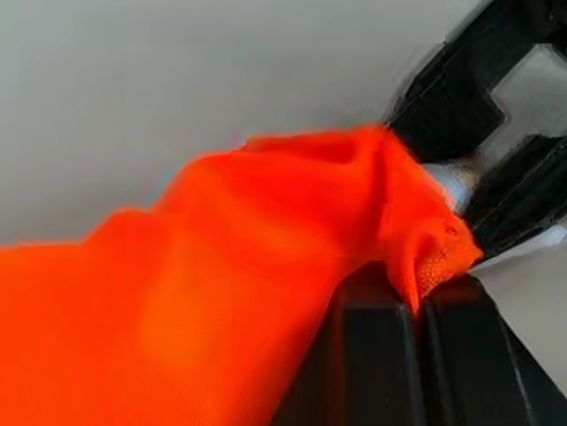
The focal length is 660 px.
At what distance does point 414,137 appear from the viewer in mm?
171

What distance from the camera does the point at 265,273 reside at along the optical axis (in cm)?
10.2

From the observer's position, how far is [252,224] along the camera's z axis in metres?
0.106

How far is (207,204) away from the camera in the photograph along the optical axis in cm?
10.9

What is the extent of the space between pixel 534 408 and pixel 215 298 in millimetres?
53

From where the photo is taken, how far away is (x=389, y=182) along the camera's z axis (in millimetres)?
102

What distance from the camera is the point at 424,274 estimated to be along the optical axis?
0.258ft

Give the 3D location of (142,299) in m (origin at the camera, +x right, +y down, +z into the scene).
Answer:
(-0.021, 0.013, 0.103)

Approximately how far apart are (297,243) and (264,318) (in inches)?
0.51

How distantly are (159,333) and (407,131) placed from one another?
95 millimetres

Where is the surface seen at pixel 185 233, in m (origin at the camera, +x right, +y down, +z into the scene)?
(-0.015, 0.003, 0.108)

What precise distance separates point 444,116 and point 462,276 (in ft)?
0.321

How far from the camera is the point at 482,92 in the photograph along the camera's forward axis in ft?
0.554

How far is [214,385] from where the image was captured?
0.095 m

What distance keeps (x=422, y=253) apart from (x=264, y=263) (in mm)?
30

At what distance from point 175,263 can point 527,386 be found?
59 mm

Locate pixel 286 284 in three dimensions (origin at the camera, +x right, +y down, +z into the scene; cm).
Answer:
(0.1, 1.1, 10.0)

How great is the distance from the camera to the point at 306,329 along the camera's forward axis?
0.096 metres
